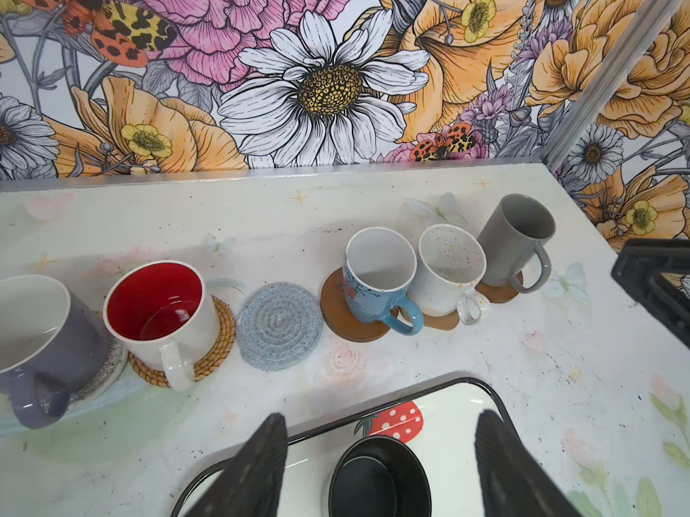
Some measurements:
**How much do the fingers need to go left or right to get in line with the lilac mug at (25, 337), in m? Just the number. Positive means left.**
0.359

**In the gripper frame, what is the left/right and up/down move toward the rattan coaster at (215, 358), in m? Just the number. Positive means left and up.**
(0.190, -0.177)

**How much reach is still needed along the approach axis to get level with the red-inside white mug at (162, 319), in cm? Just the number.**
23.4

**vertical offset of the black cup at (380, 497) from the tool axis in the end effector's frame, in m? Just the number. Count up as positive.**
-0.257

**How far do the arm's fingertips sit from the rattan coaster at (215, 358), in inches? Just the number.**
13.2

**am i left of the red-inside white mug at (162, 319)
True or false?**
False.

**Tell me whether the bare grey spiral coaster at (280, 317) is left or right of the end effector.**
left

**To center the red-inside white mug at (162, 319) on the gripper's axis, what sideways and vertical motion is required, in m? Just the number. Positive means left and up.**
(0.251, -0.140)

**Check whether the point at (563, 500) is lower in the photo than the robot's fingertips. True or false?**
True.

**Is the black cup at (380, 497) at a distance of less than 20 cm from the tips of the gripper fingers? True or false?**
False.

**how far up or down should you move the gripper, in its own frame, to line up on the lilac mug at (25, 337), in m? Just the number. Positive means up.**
-0.128

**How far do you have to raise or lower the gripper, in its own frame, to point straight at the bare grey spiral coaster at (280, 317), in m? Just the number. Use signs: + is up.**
-0.164

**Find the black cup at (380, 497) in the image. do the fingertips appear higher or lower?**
Higher.

